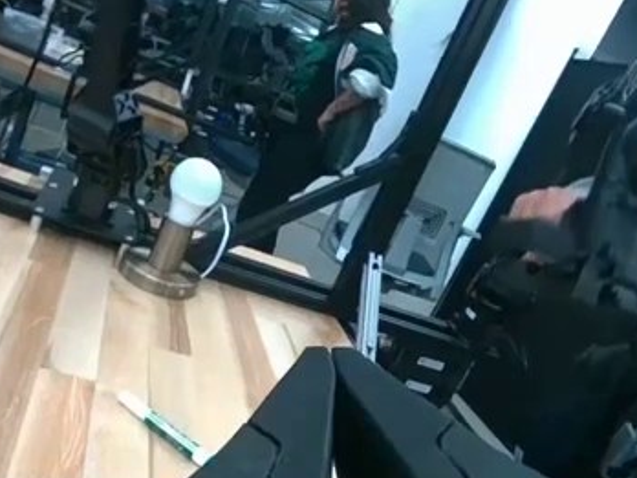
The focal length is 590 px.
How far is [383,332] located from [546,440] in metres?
0.566

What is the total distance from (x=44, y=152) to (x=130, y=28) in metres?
2.523

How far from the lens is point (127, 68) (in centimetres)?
64.4

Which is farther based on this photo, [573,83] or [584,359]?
[573,83]

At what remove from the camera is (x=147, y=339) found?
552 mm

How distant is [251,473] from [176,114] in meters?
2.105

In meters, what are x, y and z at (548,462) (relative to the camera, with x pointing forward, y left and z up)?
(1.191, -0.459, -0.449)

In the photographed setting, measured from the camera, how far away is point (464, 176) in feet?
8.787

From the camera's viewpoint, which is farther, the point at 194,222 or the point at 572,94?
the point at 572,94

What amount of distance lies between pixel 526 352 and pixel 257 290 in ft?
1.475

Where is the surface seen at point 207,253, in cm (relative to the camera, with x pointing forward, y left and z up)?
(73.8, 14.0, -1.9)

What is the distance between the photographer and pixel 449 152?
262.6 cm

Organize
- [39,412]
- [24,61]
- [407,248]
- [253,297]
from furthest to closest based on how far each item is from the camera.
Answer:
[407,248]
[24,61]
[253,297]
[39,412]

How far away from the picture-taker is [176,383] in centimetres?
50.4

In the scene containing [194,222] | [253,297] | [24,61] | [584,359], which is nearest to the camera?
[194,222]

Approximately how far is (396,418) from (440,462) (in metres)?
0.012

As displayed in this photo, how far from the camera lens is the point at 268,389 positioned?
22.33 inches

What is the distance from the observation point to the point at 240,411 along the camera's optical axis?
511 mm

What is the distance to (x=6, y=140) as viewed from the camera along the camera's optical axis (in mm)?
2637

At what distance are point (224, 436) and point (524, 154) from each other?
2734mm

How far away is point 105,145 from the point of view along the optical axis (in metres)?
0.663

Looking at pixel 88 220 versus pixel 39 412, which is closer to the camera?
pixel 39 412

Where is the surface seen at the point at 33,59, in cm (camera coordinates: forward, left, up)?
(179.1, 87.4, 54.9)
